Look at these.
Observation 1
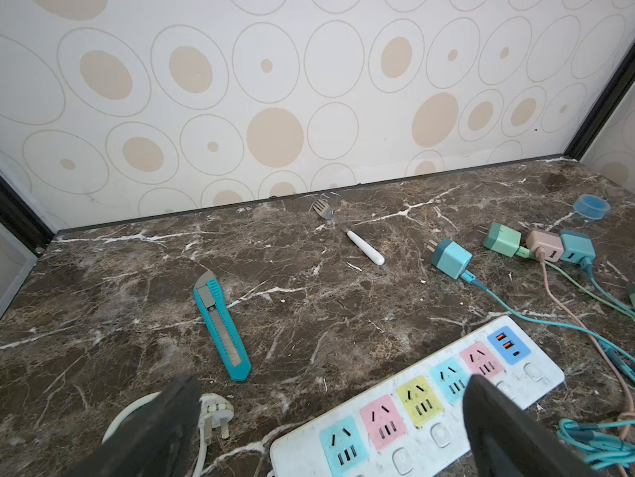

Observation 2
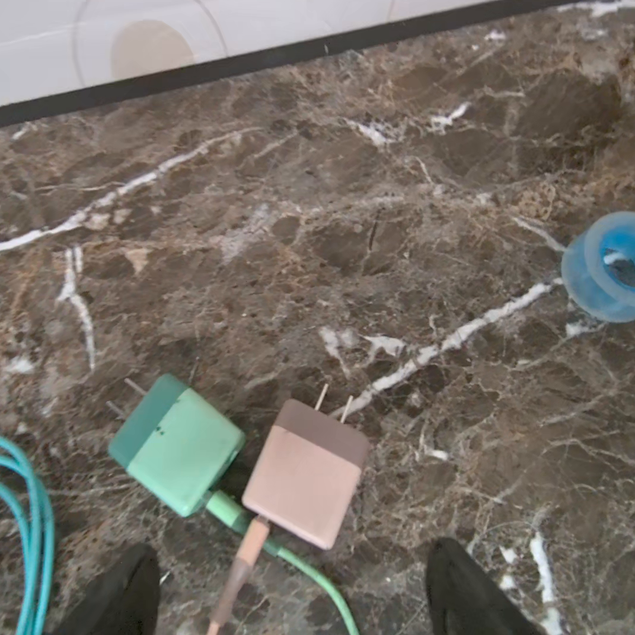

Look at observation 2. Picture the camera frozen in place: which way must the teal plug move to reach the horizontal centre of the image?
right

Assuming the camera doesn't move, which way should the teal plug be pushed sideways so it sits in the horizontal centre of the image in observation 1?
left

